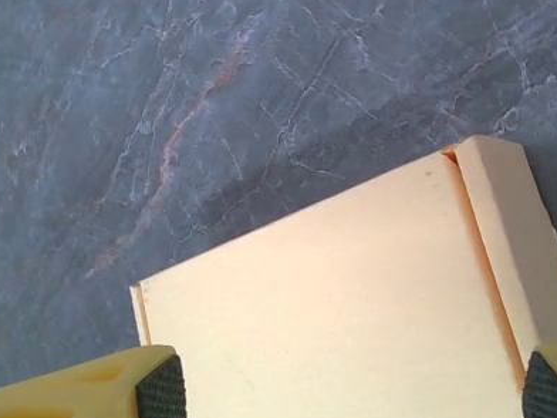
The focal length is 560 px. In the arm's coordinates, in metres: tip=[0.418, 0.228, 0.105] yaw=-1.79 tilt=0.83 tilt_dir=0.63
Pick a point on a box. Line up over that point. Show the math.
Box: at (355, 337)
Where the gripper would land: (474, 322)
Error right in the image ≈ -0.036 m
Error up in the image ≈ -0.009 m
Image right, in the arm's axes = (cos(yaw), sin(yaw)) = (cos(-1.79), sin(-1.79)) = (-0.217, -0.976)
Image up, in the arm's axes = (-sin(yaw), cos(yaw)) = (0.976, -0.217)
Move = error right * image right + error up * image up = -0.036 * (-0.217, -0.976) + (-0.009) * (0.976, -0.217) = (-0.001, 0.037) m
Goal = tip + move = (0.418, 0.228) + (-0.001, 0.037) = (0.417, 0.265) m
Length of the move = sqrt((-0.001)^2 + 0.037^2) = 0.037 m
Lined up before the move (within 0.02 m)? 0.037 >= 0.02, so no
